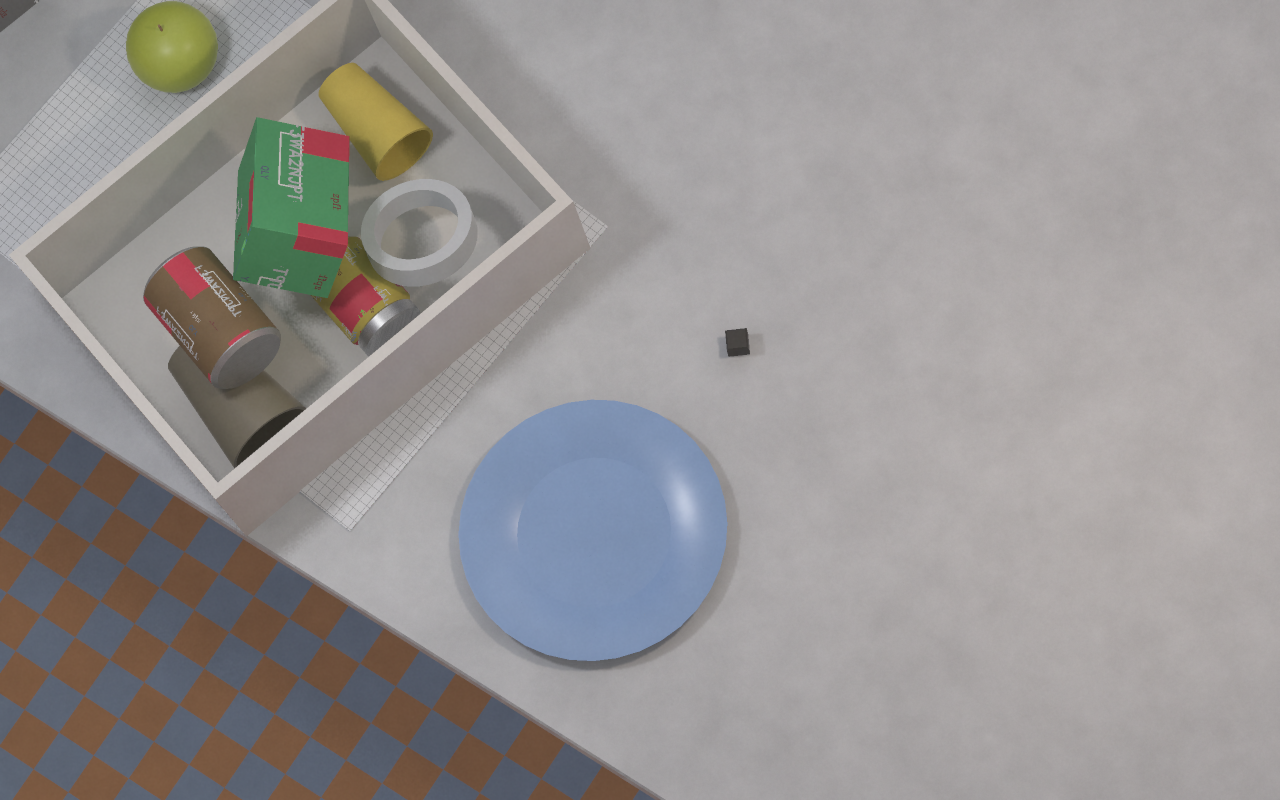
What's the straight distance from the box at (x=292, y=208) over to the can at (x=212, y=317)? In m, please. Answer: Best guess: 0.12 m.
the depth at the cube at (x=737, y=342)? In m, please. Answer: Roughly 3.11 m from the viewpoint.
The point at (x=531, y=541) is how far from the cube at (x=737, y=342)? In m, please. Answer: Roughly 0.25 m.
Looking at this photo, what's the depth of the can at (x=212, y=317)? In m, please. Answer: Estimated at 3.04 m.
